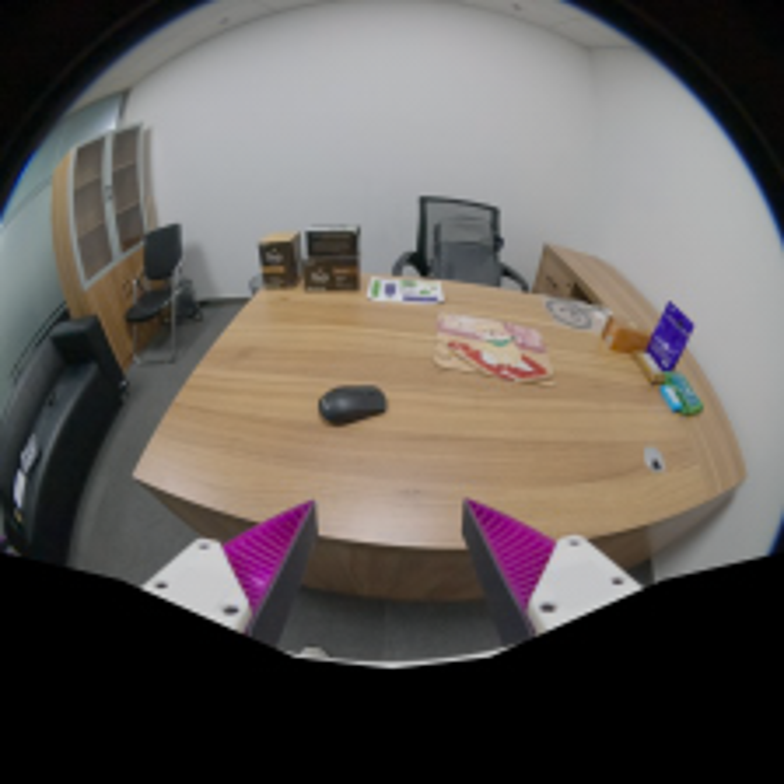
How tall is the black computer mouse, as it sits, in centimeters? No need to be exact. It's 3 centimeters tall.
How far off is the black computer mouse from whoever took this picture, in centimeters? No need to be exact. Depth: 46 centimeters.
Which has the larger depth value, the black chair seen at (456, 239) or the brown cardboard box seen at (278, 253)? Probably the black chair.
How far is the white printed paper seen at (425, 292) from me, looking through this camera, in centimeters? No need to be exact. About 79 centimeters from the camera.
